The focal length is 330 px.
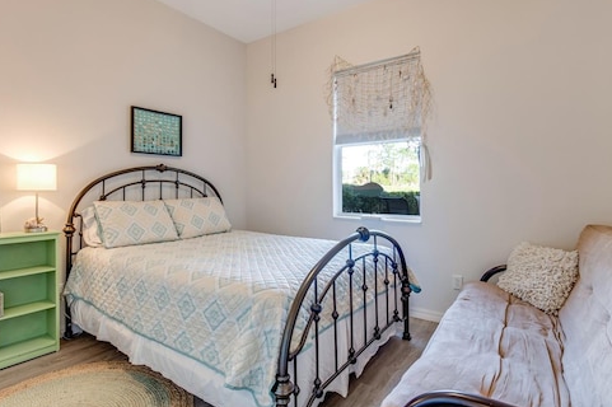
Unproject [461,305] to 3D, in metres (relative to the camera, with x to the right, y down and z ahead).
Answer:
(0.94, 0.62, 2.08)

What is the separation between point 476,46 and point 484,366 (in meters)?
2.48

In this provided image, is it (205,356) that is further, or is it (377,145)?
(377,145)

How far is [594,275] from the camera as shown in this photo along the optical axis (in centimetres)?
178

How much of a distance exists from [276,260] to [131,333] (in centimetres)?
100

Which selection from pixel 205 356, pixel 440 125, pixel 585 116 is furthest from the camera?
pixel 440 125

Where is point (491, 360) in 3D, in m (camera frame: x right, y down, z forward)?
(0.79, 0.67, 1.46)

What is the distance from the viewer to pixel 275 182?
397 cm

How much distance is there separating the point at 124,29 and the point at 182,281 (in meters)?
2.54

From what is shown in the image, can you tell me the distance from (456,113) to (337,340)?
2127 mm

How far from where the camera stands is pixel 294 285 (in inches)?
64.2

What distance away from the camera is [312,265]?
80.6 inches

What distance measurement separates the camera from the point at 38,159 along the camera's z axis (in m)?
2.48

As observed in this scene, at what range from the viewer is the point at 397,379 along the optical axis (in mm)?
2113

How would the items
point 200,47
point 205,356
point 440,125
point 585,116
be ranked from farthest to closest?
point 200,47 > point 440,125 > point 585,116 > point 205,356

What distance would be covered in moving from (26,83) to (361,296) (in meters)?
2.86

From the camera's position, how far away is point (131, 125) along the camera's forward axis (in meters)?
3.03

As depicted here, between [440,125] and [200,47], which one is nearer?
[440,125]

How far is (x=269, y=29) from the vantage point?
381 cm

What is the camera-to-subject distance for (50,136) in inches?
99.8

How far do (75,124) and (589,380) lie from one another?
3518 millimetres

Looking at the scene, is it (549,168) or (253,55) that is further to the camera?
(253,55)

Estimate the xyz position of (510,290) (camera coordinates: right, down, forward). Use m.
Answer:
(1.39, 0.59, 2.32)
